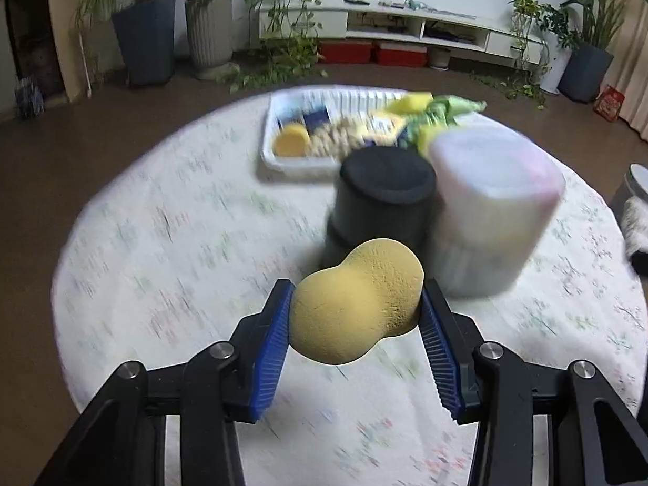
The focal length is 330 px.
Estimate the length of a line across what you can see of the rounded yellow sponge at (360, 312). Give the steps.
True size ≈ 3.0 cm
Endpoints: (336, 266), (376, 343)
Size in pixels = √((376 − 336)² + (343 − 266)²) = 87 px
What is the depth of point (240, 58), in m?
1.81
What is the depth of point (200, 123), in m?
0.45
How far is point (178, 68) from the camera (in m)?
1.81
